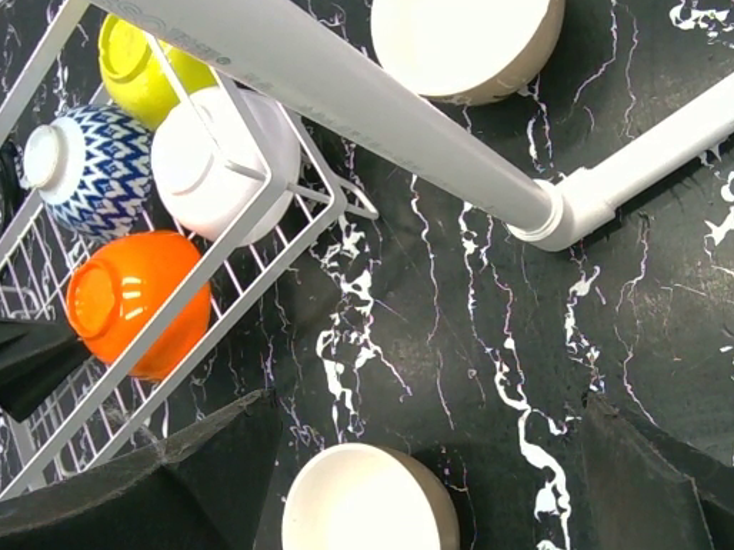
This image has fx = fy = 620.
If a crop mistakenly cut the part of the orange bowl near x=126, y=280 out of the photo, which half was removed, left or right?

Left

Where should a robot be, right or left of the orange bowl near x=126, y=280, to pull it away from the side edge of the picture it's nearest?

Right

